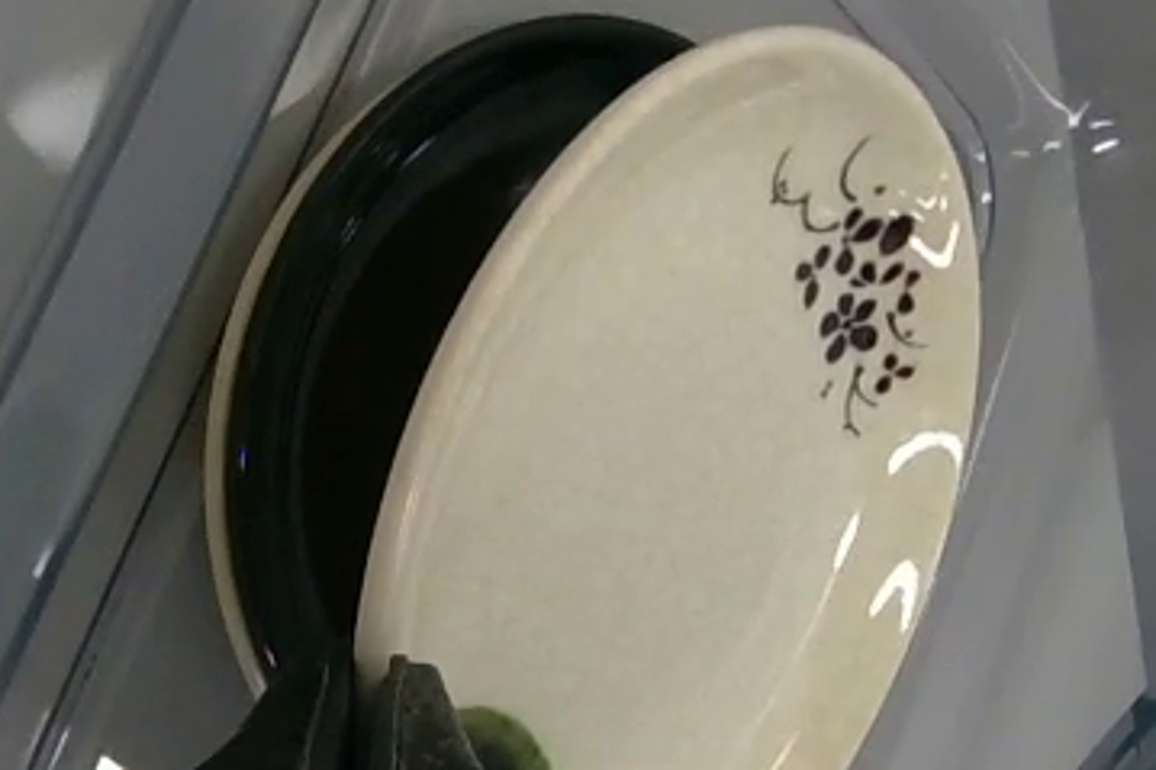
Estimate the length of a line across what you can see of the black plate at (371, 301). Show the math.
Actual size ≈ 10.6 cm
Edges: (222, 582), (547, 18)
Apparent size = sqrt((547 - 222)^2 + (582 - 18)^2) = 651 px
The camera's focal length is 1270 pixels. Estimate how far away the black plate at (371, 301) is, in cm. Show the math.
Distance from the camera = focal length * actual size / apparent size = 1270 * 10.6 / 651 = 20.7 cm
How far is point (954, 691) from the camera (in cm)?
36.5
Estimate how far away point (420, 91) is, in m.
0.196
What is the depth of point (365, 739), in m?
0.121
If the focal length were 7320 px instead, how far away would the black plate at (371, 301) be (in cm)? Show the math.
Distance from the camera = focal length * actual size / apparent size = 7320 * 10.6 / 651 = 119.2 cm
